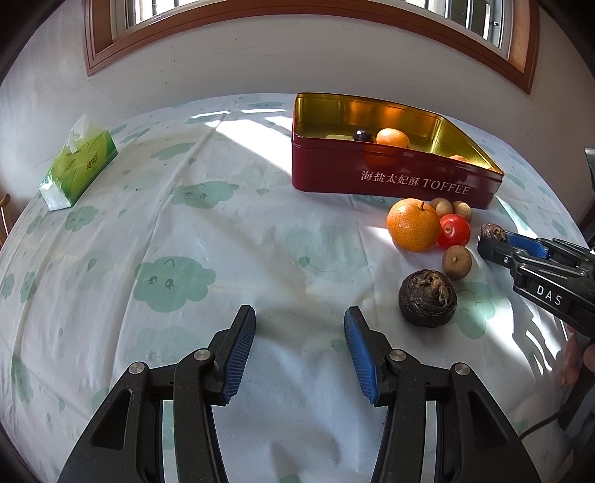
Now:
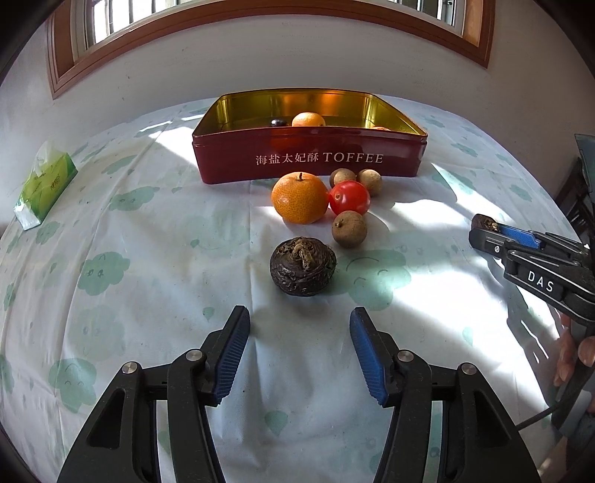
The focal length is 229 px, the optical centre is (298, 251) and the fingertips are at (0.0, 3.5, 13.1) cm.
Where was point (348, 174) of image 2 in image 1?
[448, 204]
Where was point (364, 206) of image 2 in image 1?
[467, 241]
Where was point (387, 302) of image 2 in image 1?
[482, 332]
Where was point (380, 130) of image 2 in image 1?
[466, 163]
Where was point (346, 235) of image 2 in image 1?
[459, 269]
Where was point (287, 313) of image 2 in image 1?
[413, 342]
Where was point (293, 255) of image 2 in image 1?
[432, 290]
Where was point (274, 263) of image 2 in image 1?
[411, 296]
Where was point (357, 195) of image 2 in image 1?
[462, 230]
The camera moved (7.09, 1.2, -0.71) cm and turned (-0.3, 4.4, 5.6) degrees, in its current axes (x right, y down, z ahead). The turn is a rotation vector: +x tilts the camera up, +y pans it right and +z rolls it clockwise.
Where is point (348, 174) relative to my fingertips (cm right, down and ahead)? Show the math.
Same point in image 1: (448, 204)
Lens distortion: too large to triangulate
Depth by eye ≈ 18.0 cm
Right of the camera ≈ 4.2 cm
Down from the camera ≈ -6.4 cm
From the fingertips = (right, down, depth) − fingertips = (4.2, -6.4, 18.0) − (0.0, 3.5, 13.1) = (4.2, -9.9, 4.9) cm
Between the fingers? no
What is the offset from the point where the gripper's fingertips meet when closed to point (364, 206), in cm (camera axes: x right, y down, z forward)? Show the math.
Same point in image 1: (467, 241)
Lens distortion: too large to triangulate
Depth by eye ≈ 16.0 cm
Right of the camera ≈ 4.8 cm
Down from the camera ≈ -3.3 cm
From the fingertips = (right, down, depth) − fingertips = (4.8, -3.3, 16.0) − (0.0, 3.5, 13.1) = (4.8, -6.8, 2.9) cm
Between the fingers? no
